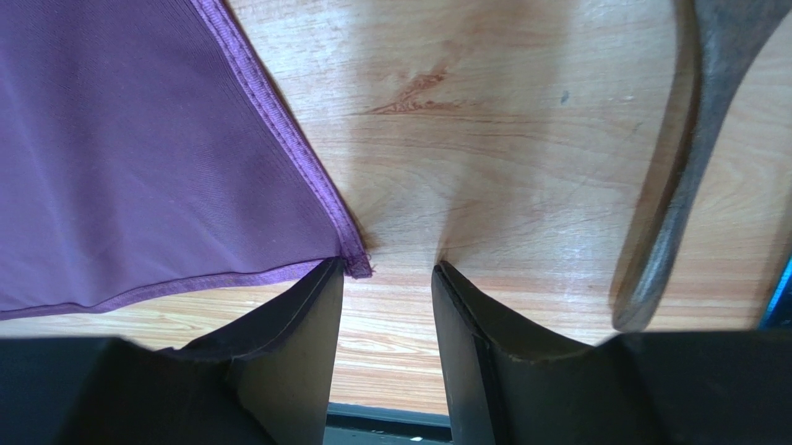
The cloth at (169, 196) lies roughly 9.0 centimeters from the fingertips.
